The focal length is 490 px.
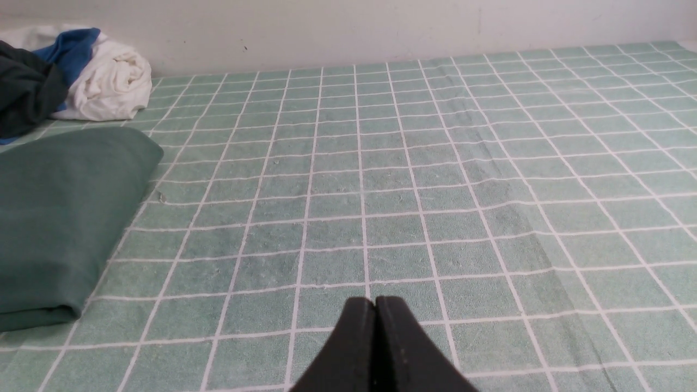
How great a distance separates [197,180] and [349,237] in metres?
0.184

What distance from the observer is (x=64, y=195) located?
0.371 m

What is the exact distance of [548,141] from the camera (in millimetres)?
523

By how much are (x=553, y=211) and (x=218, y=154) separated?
1.122ft

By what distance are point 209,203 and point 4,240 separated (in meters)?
0.159

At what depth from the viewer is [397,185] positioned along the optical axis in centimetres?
46.3

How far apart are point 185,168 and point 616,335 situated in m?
0.411

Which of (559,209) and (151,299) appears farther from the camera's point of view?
(559,209)

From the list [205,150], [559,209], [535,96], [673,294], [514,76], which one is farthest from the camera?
[514,76]

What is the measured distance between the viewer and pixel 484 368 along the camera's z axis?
0.941ft

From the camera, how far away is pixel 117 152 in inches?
16.99

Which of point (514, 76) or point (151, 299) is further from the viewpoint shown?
point (514, 76)

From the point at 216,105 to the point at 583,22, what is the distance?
1.851ft

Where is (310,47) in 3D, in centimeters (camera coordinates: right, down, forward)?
(-7.4, -24.4, 76.2)

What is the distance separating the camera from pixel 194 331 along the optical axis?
322mm

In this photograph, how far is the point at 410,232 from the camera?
40.0 centimetres

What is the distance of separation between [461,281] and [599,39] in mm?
617

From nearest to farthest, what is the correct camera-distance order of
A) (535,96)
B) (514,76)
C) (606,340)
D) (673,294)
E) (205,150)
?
1. (606,340)
2. (673,294)
3. (205,150)
4. (535,96)
5. (514,76)

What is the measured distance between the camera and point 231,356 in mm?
303

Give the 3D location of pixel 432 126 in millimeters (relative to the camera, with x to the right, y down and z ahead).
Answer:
(85, -91, 569)

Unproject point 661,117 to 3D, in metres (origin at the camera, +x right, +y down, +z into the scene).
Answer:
(0.340, -0.098, 0.557)

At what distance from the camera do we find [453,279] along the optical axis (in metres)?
0.352

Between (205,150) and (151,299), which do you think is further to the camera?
(205,150)
